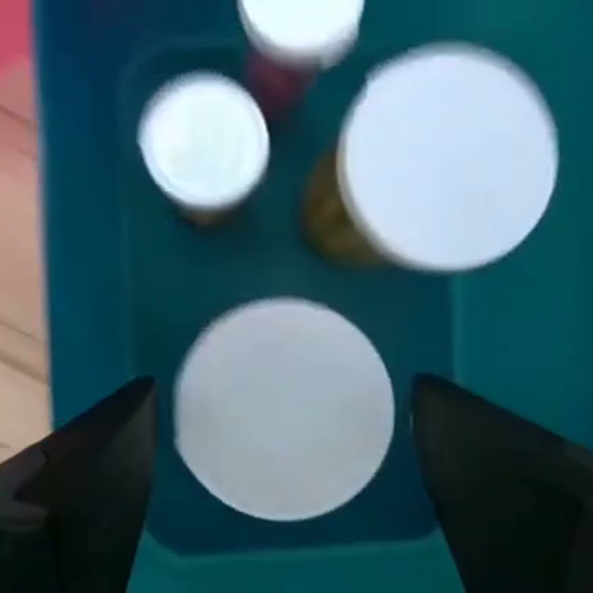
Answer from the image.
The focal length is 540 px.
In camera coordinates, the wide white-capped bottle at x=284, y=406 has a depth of 10.9 cm.
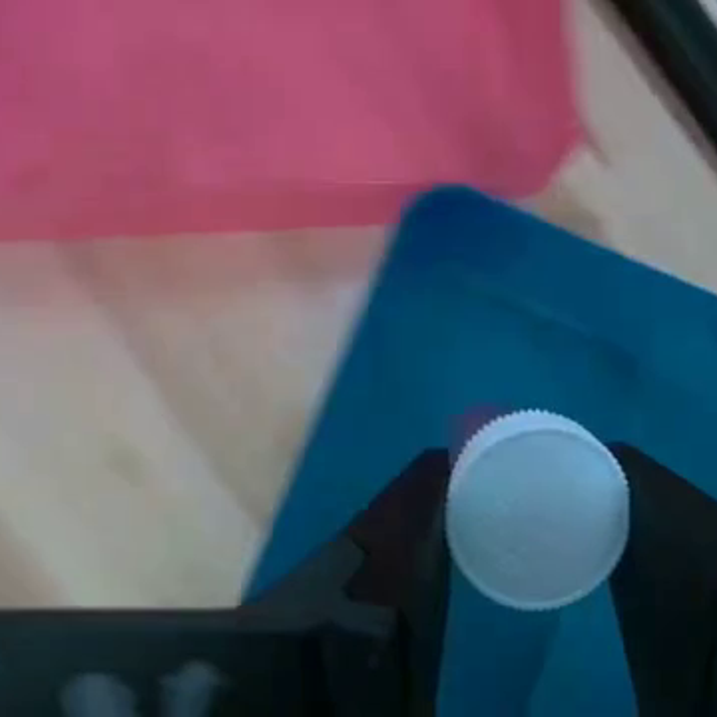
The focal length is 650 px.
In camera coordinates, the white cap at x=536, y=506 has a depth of 8.3 cm.
